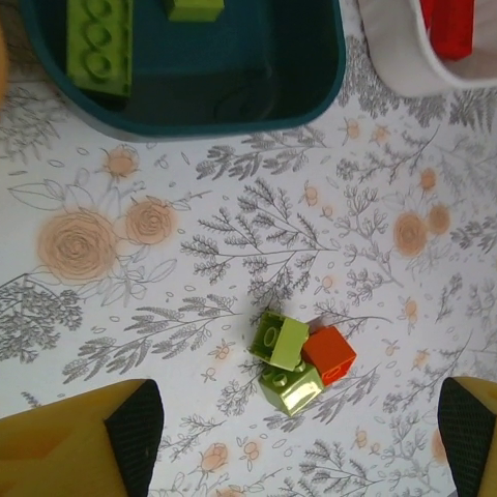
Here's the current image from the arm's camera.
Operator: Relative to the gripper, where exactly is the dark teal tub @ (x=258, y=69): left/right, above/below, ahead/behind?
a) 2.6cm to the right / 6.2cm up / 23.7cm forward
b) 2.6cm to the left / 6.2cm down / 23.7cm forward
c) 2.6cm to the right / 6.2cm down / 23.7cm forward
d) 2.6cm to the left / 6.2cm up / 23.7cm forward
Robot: d
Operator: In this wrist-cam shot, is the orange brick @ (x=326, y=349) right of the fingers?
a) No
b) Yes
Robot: b
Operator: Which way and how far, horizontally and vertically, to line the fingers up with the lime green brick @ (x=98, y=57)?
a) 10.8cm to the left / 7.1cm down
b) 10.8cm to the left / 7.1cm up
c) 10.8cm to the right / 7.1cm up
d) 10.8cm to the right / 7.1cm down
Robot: b
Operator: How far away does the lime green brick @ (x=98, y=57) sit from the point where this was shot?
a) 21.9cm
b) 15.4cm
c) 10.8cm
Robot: a
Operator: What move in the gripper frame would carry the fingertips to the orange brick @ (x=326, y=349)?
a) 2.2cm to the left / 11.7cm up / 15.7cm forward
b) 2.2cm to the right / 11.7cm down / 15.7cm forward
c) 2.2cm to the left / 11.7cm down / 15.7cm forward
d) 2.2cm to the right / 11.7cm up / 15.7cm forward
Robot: b
